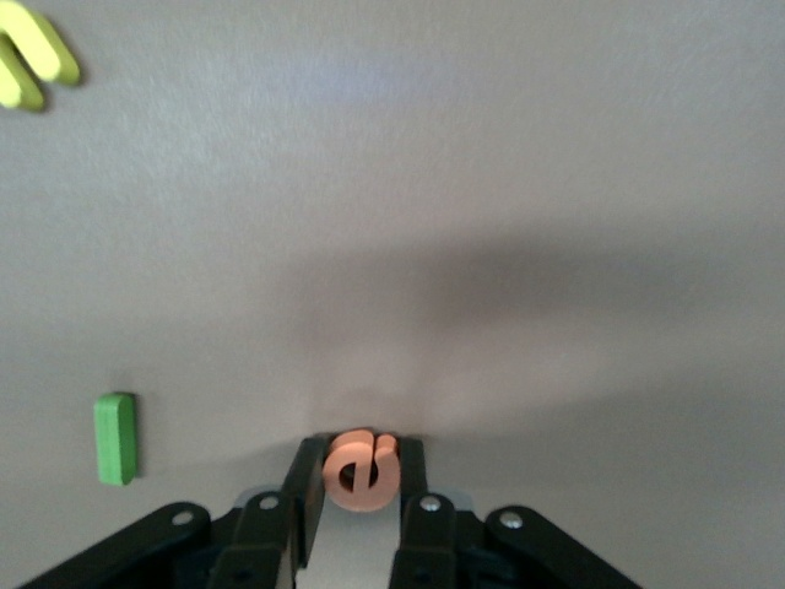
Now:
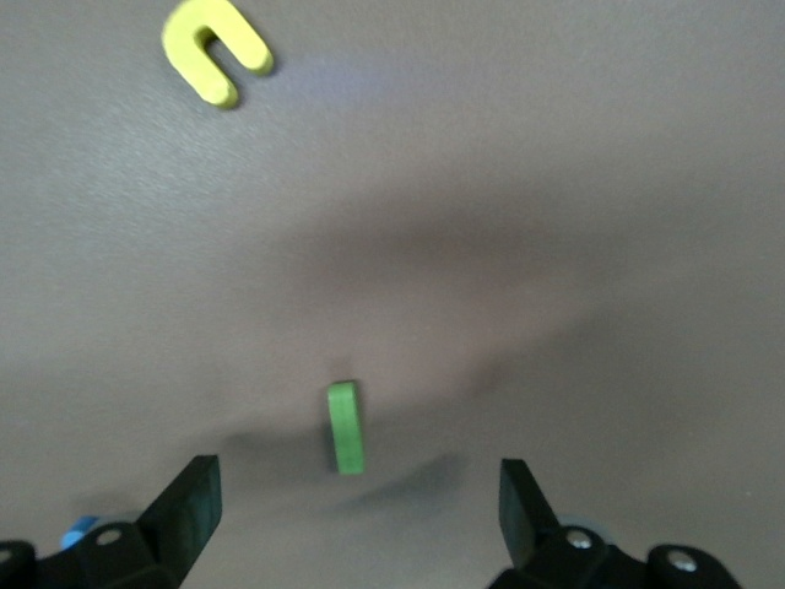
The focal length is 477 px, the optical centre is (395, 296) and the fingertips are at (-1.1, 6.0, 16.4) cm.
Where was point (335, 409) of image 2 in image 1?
[99, 418]
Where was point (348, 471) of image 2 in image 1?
[107, 481]
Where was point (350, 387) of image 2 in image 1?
[118, 401]
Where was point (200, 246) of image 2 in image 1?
out of view
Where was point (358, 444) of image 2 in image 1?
[119, 458]
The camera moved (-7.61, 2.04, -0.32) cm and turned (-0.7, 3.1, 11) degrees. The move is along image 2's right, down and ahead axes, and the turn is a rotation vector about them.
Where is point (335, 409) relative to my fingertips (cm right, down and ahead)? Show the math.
In image 1: (99, 418)
Lens distortion: small
Corrected for the turn = (99, 418) rotated by (0.7, -3.1, -11) degrees = (93, 474)
Parallax in x = 93 - 335 = -242 px
Pixels from centre = 93 - 395 = -302 px
Depth = (focal length * move right - pixels from centre * move ahead) / parallax = (477 * (-7.61) - (-302) * (-0.32)) / (-242) = (-3629.97 - 96.64) / (-242) = -3726.61 / (-242) = 15.4 cm
Right of the camera = (x - centre x) * depth / focal length = (335 - 395) * 15.4 / 477 = -1.9 cm
Down from the camera = (y - centre y) * depth / focal length = (409 - 296) * 15.4 / 477 = 3.6 cm
Offset = (right, down, depth) - fingertips = (-1.9, 3.6, 15.4) - (-1.1, 6.0, 16.4) = (-0.8, -2.4, -1.0) cm
Is that point where the fingertips would close? no
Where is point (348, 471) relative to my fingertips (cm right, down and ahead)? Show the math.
In image 1: (107, 481)
Lens distortion: small
Corrected for the turn = (107, 481) rotated by (0.7, -3.1, -11) degrees = (114, 536)
Parallax in x = 114 - 348 = -234 px
Pixels from centre = 114 - 395 = -281 px
Depth = (focal length * move right - pixels from centre * move ahead) / parallax = (477 * (-7.61) - (-281) * (-0.32)) / (-234) = (-3629.97 - 89.92) / (-234) = -3719.89 / (-234) = 15.9 cm
Right of the camera = (x - centre x) * depth / focal length = (348 - 395) * 15.9 / 477 = -1.6 cm
Down from the camera = (y - centre y) * depth / focal length = (471 - 296) * 15.9 / 477 = 5.8 cm
Offset = (right, down, depth) - fingertips = (-1.6, 5.8, 15.9) - (-1.1, 6.0, 16.4) = (-0.5, -0.2, -0.5) cm
Is that point where the fingertips would close? yes
